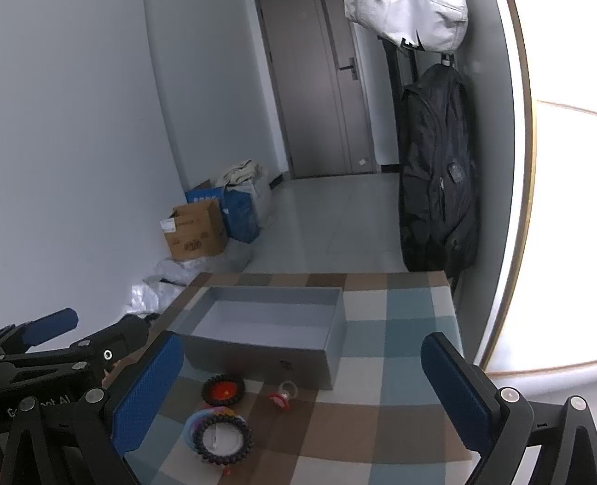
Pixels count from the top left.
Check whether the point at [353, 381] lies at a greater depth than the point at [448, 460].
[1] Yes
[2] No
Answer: 1
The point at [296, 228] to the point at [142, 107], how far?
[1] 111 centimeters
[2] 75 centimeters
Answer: 1
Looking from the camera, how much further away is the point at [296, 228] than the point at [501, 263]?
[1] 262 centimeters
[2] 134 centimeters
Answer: 2
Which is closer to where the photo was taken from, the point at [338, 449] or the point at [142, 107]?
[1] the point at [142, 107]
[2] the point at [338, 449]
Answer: 2
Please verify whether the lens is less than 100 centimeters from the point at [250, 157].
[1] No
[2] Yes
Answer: 1
